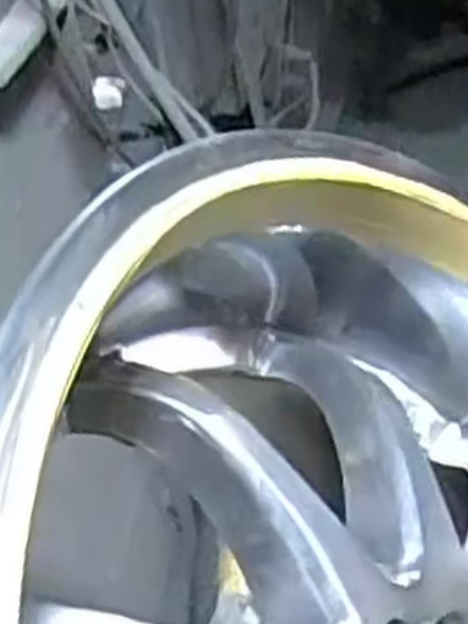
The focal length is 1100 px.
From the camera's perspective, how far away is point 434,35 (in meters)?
1.866

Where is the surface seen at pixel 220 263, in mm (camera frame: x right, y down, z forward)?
(-6, -22, 487)

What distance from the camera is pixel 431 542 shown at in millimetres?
434

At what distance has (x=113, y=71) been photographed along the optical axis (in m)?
0.848

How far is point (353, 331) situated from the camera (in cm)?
53.5

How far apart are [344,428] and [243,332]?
0.237ft

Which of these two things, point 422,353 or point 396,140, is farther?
point 396,140

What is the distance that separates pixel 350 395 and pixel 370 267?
0.077m

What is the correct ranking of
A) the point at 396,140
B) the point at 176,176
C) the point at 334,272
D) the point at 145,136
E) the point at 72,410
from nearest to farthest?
the point at 176,176
the point at 72,410
the point at 334,272
the point at 145,136
the point at 396,140

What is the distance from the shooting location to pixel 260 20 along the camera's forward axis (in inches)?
54.29

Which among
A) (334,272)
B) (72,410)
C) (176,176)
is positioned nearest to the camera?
(176,176)

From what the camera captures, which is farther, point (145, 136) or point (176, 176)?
point (145, 136)

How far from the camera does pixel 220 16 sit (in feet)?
4.099

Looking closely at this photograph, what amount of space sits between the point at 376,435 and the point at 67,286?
0.640ft

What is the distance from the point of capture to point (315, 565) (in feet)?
1.280

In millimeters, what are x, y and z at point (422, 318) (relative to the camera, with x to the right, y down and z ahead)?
(94, 3, 544)

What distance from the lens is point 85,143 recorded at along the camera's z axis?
843 millimetres

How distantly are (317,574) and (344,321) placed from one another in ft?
0.556

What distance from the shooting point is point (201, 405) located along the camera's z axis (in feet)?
1.336

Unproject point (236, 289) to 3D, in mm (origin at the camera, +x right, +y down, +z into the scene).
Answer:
(1, -10, 497)

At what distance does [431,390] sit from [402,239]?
0.109 m

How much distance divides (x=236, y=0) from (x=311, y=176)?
0.935m

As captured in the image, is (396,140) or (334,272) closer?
(334,272)
